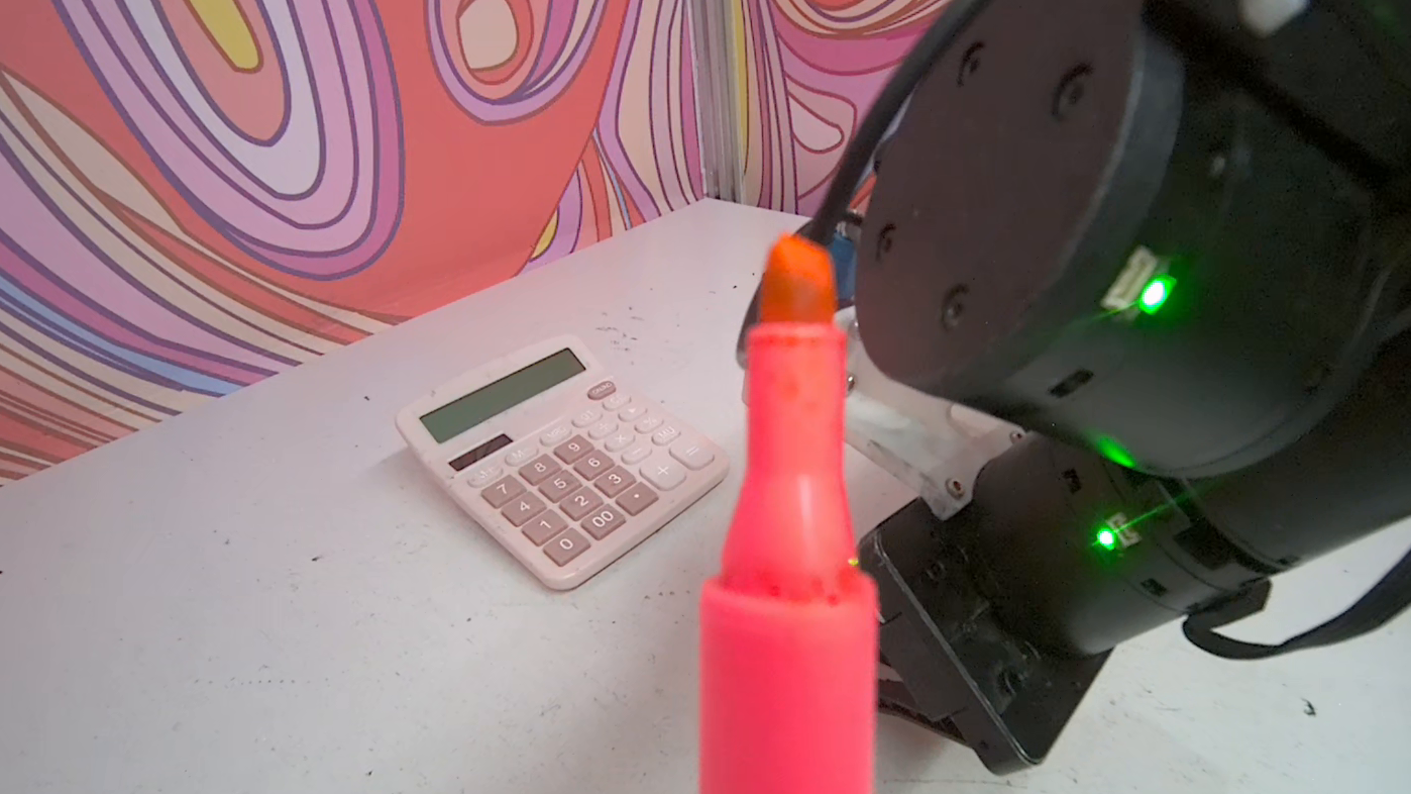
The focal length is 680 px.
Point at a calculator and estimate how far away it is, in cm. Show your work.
Location: (563, 459)
Endpoints: (473, 517), (630, 389)
Size in the image = sqrt((630 - 473)^2 + (517 - 389)^2) = 203 px
Real size: about 11.4 cm
Distance from the camera = focal length * real size / size in the image = 680 * 11.4 / 203 = 38.2 cm
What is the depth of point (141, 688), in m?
0.282
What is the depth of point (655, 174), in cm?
76.9
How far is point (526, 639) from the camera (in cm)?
29.5
